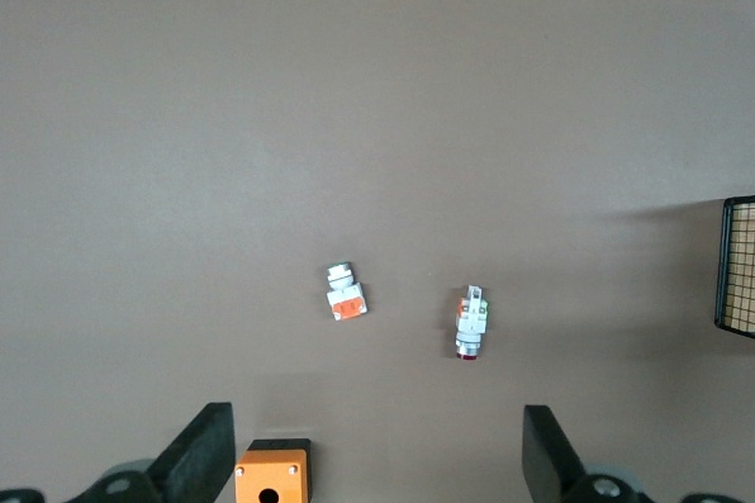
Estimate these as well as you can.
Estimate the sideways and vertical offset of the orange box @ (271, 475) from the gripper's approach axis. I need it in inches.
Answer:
Left: 5.5in, down: 8.5in.
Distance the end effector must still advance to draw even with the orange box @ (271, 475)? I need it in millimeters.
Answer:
About 347mm.
